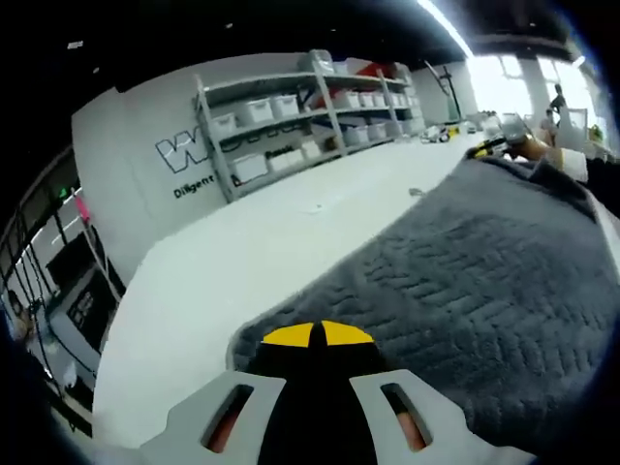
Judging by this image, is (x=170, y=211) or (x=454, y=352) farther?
(x=170, y=211)

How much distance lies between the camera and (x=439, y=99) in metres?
3.646

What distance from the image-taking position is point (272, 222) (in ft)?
1.412

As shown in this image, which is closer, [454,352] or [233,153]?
[454,352]

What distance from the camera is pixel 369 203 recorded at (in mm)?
365

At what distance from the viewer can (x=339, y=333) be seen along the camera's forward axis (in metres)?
0.107

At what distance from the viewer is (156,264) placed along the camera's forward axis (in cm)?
43.6

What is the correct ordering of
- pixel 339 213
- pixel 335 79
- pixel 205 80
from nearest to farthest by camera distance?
pixel 339 213 → pixel 205 80 → pixel 335 79

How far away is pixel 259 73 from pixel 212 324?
10.537 ft

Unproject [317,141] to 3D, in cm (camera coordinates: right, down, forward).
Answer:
(5.2, -139.3, 295.7)

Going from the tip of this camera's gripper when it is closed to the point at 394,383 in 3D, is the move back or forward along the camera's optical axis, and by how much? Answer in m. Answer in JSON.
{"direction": "back", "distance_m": 0.054}

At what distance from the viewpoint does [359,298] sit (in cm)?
15.9

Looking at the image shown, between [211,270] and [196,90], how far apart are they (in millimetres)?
2750

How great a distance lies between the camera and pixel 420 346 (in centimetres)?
10.4

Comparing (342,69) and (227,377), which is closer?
(227,377)

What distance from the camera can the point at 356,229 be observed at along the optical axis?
0.293m

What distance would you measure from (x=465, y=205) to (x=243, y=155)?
102.93 inches

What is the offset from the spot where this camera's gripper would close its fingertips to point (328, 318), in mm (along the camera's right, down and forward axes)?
(14, 16, 25)

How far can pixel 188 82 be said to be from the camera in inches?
68.27

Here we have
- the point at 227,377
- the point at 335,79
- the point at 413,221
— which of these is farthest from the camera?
the point at 335,79

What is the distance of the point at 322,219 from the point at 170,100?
107.57 inches

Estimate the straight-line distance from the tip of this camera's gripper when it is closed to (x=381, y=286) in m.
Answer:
0.071

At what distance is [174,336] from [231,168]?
7.237 feet

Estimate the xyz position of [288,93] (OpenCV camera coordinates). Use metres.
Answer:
(-0.377, -2.040, 2.510)

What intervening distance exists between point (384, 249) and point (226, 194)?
2462 mm

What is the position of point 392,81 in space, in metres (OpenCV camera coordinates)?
(1.518, -2.896, 2.959)

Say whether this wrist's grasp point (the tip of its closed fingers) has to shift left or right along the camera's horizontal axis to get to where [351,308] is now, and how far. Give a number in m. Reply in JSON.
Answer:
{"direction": "right", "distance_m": 0.032}
